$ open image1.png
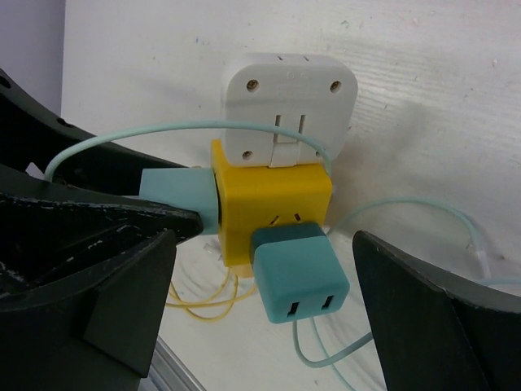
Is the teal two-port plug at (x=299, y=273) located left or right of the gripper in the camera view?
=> right
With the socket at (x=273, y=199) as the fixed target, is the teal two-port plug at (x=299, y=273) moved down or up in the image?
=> up
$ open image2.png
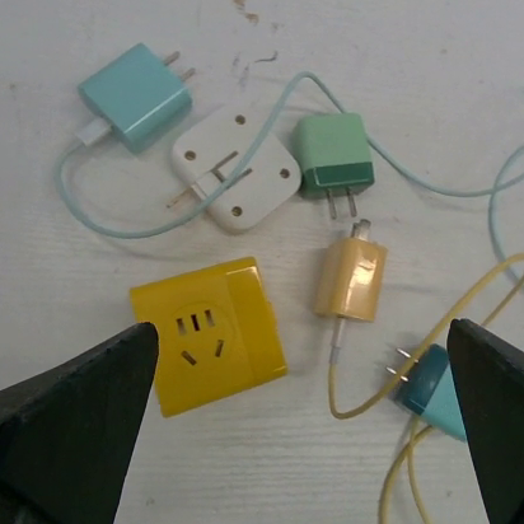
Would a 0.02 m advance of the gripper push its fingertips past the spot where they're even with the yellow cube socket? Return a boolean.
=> false
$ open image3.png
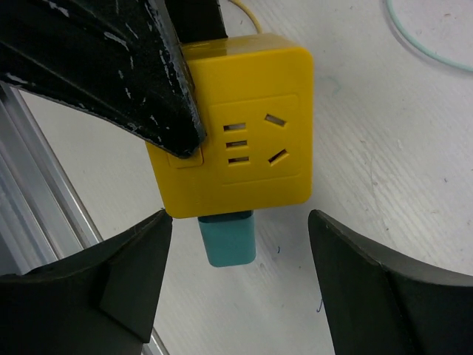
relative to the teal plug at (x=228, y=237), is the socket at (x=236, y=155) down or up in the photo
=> up
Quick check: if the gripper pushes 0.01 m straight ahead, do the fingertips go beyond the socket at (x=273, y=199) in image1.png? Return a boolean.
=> false
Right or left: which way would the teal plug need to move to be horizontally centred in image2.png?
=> right
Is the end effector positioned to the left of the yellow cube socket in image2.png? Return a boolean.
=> false
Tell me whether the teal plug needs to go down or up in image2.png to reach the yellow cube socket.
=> down
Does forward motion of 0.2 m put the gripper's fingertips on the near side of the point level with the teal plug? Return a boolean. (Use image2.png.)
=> false
